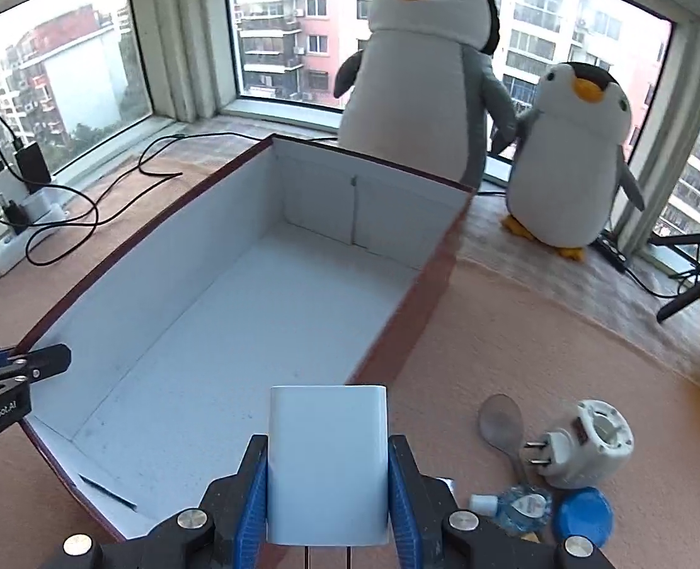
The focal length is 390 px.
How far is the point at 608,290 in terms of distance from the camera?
370 millimetres

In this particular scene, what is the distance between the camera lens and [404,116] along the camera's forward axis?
1.272ft

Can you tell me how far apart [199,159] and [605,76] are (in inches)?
20.77

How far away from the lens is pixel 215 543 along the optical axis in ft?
0.202

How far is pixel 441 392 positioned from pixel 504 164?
0.389 m

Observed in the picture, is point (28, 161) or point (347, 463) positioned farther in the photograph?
point (28, 161)

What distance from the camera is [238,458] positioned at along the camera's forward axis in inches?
9.26

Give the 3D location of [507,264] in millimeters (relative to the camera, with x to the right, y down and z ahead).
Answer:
(163, -24, 383)

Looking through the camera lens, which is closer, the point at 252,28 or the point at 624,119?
the point at 624,119

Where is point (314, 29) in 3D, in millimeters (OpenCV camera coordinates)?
(-46, -399, 509)

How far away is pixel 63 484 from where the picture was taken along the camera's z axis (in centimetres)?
12.4

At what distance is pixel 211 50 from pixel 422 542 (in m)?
0.718

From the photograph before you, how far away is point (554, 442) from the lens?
0.215 m

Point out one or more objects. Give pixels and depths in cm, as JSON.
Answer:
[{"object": "spoon", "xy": [502, 419], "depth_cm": 25.1}, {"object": "small blue bottle", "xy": [521, 501], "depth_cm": 20.1}, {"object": "white plug charger", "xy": [326, 469], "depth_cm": 9.4}, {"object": "blue lid", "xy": [584, 517], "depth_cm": 19.6}]

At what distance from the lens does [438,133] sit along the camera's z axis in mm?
386

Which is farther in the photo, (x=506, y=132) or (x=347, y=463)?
(x=506, y=132)

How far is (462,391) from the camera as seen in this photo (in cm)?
27.9

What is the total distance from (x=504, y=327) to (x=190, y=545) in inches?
12.38
